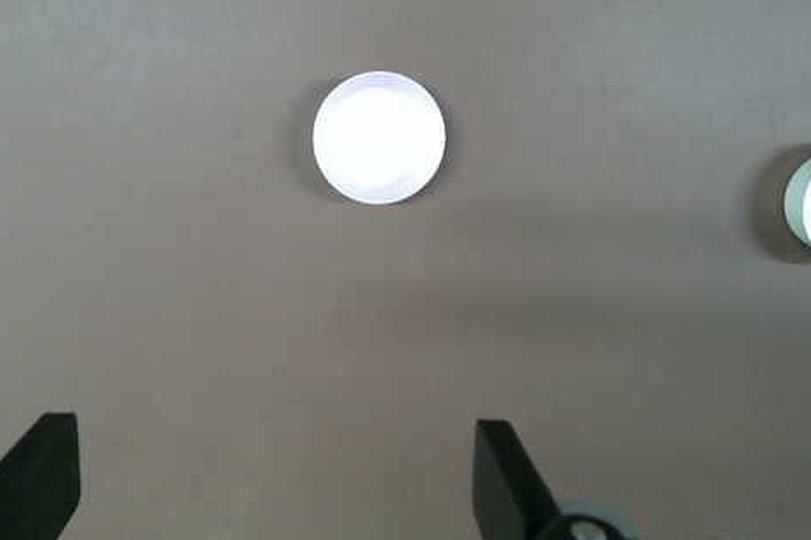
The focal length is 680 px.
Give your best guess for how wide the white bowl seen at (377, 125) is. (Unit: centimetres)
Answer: 12.4 cm
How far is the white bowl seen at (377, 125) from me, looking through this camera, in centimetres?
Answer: 65.1 cm
